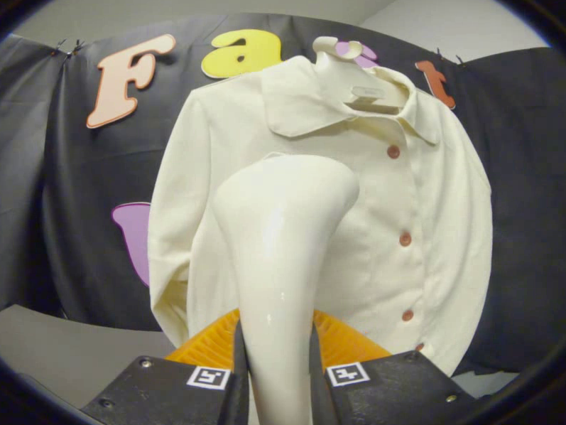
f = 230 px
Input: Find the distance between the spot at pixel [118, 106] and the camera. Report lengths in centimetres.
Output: 41.2 cm
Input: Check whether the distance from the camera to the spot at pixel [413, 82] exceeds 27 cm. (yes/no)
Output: Yes
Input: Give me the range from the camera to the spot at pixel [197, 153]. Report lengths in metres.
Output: 0.183 m
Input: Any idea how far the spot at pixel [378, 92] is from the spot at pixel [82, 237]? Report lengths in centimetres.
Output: 70.6 cm
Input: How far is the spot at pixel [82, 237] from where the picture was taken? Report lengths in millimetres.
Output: 434 mm
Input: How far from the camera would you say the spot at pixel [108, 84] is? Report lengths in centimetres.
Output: 39.6 cm
